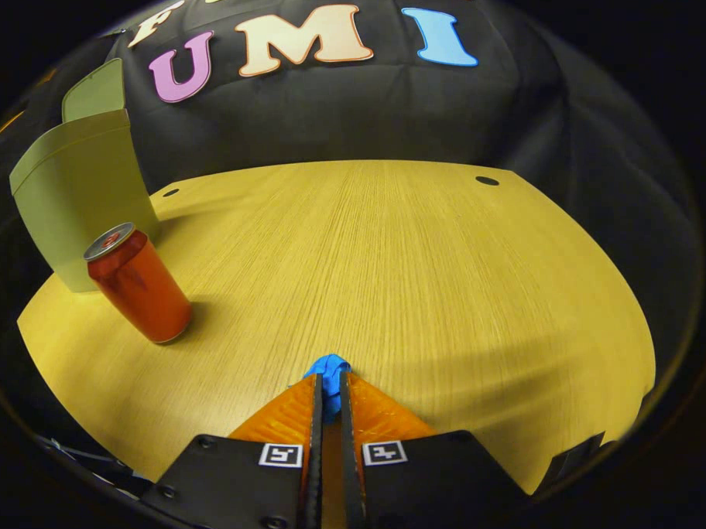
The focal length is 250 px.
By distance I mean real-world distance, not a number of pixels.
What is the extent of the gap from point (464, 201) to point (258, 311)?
38.0 centimetres

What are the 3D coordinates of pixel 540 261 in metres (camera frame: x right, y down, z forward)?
(0.254, -0.007, 0.262)

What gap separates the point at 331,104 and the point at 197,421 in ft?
2.390

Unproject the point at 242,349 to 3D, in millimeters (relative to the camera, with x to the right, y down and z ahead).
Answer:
(-95, 85, 188)

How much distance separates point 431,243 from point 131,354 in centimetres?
38.6

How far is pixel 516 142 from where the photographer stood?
512 millimetres

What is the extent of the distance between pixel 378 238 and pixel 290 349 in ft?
0.618

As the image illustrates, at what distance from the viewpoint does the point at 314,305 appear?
0.229 m

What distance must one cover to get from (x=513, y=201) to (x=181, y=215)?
0.682 meters

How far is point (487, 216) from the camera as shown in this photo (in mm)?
349

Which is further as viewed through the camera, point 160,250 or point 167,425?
point 160,250

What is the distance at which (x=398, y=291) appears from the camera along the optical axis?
23.9cm

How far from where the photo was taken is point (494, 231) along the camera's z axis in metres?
0.317

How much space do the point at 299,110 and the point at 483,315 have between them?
2.177ft

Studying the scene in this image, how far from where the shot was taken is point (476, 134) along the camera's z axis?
52.2cm

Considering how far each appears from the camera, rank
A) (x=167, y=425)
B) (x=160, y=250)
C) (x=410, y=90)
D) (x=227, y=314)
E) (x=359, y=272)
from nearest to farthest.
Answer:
(x=167, y=425) → (x=227, y=314) → (x=359, y=272) → (x=160, y=250) → (x=410, y=90)

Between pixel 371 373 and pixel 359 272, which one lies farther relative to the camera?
pixel 359 272

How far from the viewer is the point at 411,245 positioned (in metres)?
0.297

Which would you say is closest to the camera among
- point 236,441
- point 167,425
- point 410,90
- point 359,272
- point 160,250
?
point 236,441

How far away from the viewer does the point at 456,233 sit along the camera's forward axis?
0.314m

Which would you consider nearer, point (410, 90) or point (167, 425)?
point (167, 425)

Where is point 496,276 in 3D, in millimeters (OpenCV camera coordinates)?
(163, 14, 247)

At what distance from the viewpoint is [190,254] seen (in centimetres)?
30.7
